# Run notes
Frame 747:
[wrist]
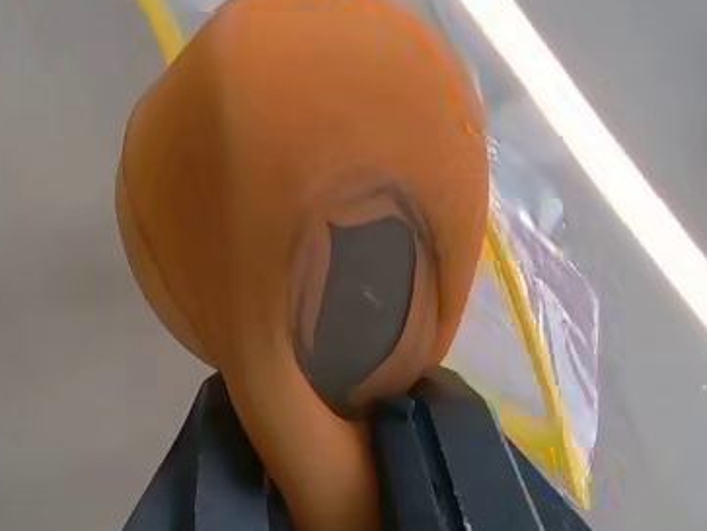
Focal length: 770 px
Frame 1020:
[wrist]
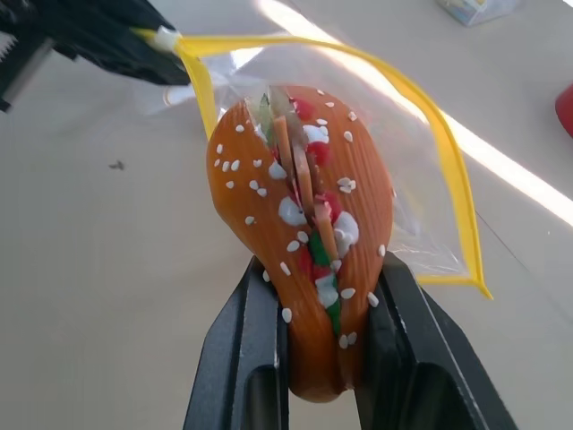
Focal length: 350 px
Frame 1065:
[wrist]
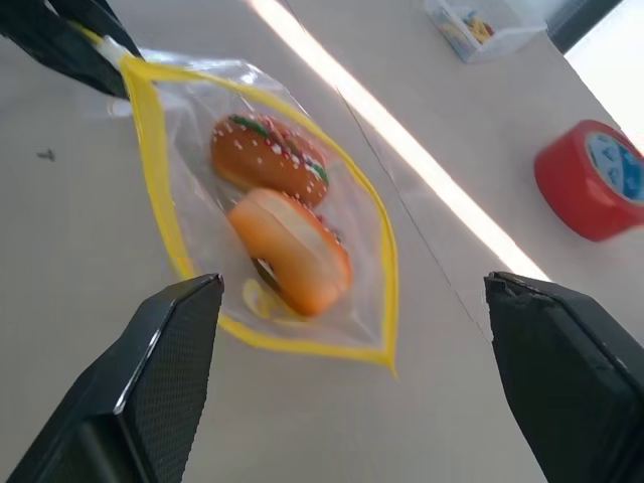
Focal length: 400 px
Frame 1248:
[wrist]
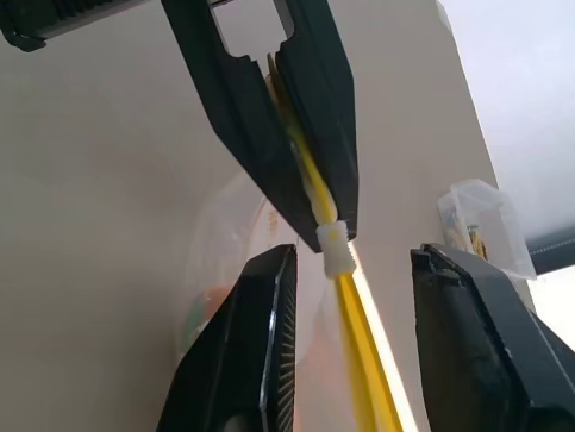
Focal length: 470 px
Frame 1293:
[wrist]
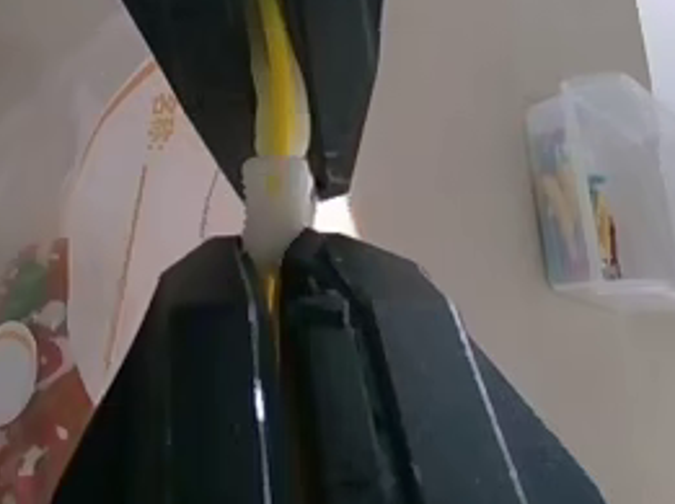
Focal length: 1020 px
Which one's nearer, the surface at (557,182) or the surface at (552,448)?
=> surface at (552,448)
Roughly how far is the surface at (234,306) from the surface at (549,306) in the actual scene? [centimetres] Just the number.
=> 41.1
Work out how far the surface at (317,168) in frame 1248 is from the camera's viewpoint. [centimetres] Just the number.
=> 11.0
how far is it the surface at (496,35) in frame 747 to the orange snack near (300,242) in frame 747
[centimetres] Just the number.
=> 24.4
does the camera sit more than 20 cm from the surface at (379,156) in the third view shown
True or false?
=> True.
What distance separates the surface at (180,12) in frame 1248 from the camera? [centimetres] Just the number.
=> 10.8
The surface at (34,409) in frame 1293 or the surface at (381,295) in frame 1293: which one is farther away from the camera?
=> surface at (34,409) in frame 1293
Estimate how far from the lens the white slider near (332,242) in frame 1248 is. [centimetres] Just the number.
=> 10.8
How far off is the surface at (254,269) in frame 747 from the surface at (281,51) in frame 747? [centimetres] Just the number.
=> 1.9
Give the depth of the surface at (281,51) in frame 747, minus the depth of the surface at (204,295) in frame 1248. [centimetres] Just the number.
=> -16.7
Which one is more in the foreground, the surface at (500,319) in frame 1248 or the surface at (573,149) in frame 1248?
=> surface at (500,319) in frame 1248
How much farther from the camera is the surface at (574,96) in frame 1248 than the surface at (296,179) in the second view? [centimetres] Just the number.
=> 78.6
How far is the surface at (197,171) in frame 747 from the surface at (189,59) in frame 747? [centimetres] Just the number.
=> 1.0
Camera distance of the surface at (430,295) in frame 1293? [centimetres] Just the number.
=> 7.9
